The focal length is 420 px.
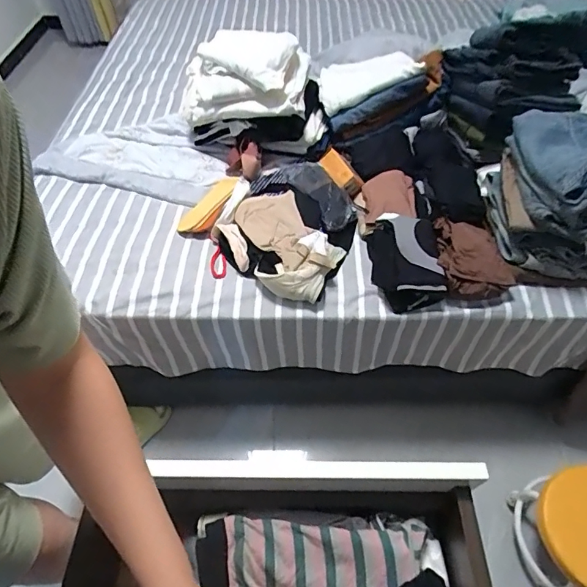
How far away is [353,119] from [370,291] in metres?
0.516

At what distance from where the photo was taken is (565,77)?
3.143ft

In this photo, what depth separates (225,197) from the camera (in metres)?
1.038

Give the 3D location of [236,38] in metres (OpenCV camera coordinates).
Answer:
(-0.158, -0.703, 1.160)

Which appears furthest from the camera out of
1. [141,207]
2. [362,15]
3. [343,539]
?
[362,15]

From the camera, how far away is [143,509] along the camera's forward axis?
33.8cm

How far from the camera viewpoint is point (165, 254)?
3.197 ft

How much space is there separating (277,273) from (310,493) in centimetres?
46.6

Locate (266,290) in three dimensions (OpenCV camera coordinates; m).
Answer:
(-0.058, -0.006, 0.900)

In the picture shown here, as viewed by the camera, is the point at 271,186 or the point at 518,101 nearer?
the point at 518,101

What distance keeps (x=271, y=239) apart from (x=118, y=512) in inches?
26.63

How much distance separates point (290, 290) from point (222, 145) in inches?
22.17

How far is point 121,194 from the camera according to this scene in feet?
3.604

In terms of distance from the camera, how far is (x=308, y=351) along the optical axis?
38.44 inches

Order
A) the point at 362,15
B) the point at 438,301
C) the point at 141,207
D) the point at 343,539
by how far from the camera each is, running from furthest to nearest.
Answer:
the point at 362,15, the point at 141,207, the point at 438,301, the point at 343,539

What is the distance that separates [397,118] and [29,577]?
4.182 ft

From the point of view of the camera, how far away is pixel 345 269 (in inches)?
37.22

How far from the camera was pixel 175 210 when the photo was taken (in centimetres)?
106.7

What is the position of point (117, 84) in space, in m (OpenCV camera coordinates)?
(-0.610, -0.724, 1.453)

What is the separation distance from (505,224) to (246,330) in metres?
0.606

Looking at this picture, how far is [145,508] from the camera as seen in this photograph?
34.0 centimetres

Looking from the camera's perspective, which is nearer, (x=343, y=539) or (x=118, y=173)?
(x=343, y=539)
